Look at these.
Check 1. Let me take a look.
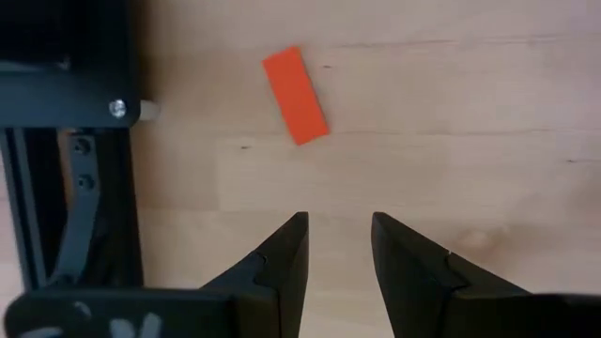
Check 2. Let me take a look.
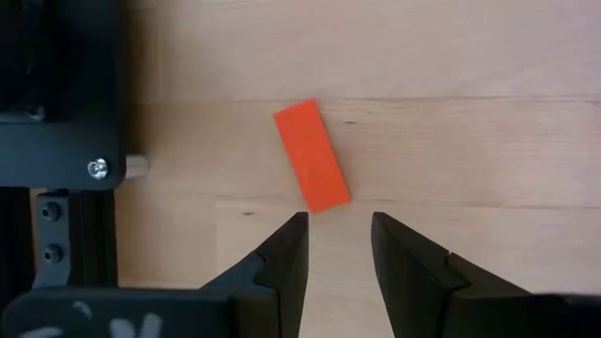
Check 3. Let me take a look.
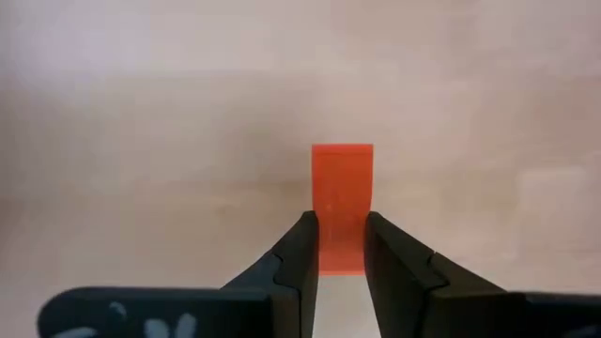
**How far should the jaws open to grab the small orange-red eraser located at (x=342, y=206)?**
1.8 centimeters

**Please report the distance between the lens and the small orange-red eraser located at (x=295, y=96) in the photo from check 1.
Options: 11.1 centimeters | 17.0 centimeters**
17.0 centimeters

